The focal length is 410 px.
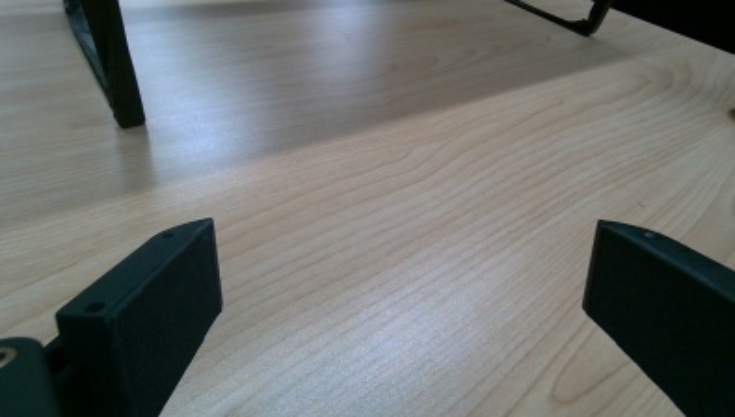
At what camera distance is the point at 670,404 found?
0.152 metres

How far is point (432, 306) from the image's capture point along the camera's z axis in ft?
0.566

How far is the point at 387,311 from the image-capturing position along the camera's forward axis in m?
0.167

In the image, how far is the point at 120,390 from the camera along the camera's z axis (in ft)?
0.199

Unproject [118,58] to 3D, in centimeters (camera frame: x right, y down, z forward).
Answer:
(-12.7, -7.6, 20.4)

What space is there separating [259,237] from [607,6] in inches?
21.46

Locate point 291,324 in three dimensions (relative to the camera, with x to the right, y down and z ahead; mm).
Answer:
(-30, 45, 157)

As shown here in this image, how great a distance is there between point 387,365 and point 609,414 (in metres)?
0.082

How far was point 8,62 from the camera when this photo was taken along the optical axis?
0.283 meters

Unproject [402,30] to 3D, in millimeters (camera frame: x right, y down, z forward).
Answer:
(38, -194, 442)

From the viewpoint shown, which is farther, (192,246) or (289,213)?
(289,213)

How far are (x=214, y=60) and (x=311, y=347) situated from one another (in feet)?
0.874

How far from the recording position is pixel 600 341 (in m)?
0.169

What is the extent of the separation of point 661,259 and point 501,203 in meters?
0.160

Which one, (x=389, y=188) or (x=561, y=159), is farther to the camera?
(x=561, y=159)

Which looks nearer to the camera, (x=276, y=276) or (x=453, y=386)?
(x=453, y=386)

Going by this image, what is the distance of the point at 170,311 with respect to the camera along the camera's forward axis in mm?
74

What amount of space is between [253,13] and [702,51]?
573mm

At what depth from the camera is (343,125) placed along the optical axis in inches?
10.85

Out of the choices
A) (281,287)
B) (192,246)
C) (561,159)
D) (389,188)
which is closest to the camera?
(192,246)

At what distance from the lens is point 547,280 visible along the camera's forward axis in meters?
0.192

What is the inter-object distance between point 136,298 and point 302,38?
371 mm

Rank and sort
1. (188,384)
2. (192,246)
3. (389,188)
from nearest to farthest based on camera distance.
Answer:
1. (192,246)
2. (188,384)
3. (389,188)
